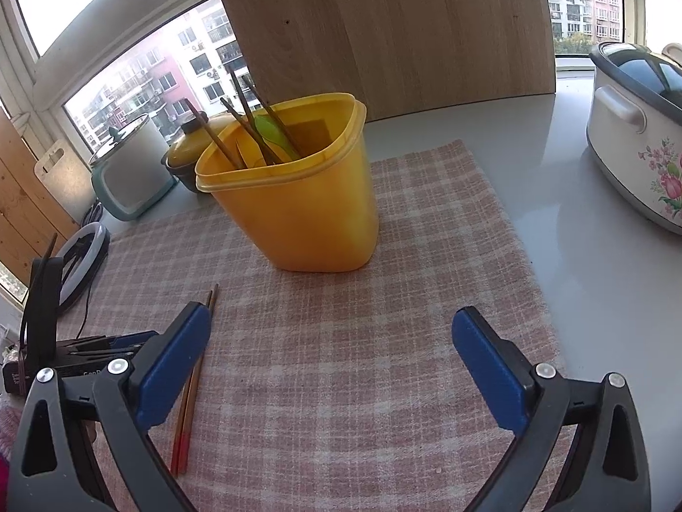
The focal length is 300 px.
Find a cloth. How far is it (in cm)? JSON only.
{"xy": [277, 390], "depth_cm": 22.4}
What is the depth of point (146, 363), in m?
0.068
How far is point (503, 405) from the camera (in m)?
0.063
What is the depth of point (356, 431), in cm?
18.3
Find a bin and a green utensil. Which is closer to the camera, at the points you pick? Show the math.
Bin: at (307, 202), depth ≈ 21.5 cm
Green utensil: at (271, 134), depth ≈ 28.5 cm
Compare the depths: 21.5 < 28.5
Answer: bin
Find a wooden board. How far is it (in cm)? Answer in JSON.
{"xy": [385, 3], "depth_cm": 36.3}
